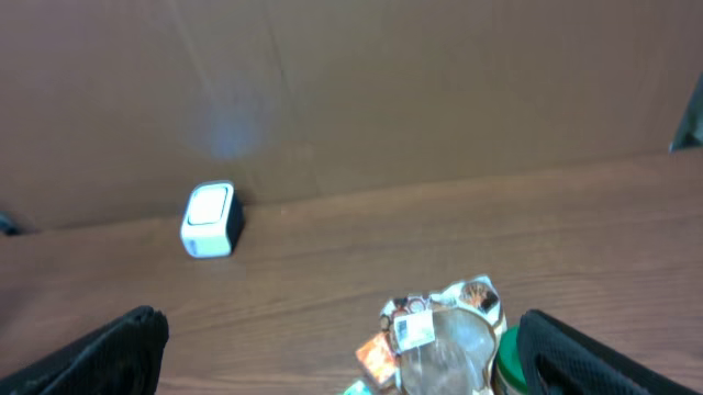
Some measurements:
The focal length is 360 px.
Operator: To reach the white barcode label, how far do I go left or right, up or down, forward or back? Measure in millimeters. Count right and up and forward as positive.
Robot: 72, -230, 231
